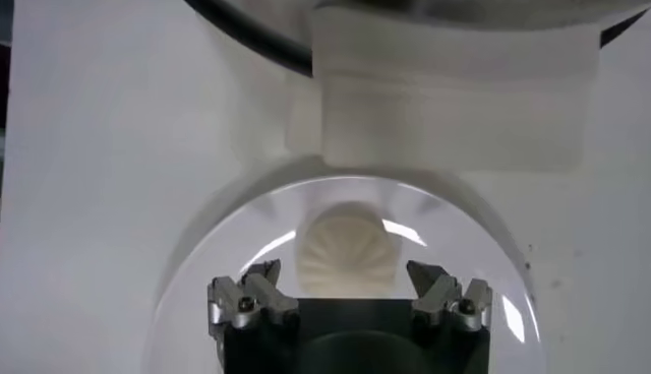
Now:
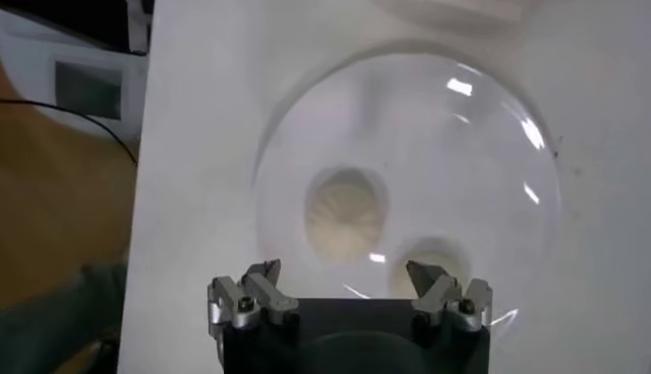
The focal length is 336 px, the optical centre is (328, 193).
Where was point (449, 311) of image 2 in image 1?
on the gripper
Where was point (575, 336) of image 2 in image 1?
out of view
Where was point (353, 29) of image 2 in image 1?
[264, 138]
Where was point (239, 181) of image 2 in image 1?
[134, 346]
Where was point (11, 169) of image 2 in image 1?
out of view
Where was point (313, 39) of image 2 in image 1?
[215, 154]
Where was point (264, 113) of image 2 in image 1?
[160, 254]
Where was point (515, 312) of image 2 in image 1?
out of view
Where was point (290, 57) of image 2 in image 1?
[187, 180]
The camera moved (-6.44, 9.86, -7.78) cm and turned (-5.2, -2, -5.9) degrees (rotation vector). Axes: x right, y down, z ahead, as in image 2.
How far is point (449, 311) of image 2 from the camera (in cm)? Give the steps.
Match in image 1: it moves with the camera, so can't triangulate
Depth ≈ 15.4 cm
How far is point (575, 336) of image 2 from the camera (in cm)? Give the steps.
Match in image 1: out of view, so can't triangulate
Depth ≈ 38.8 cm
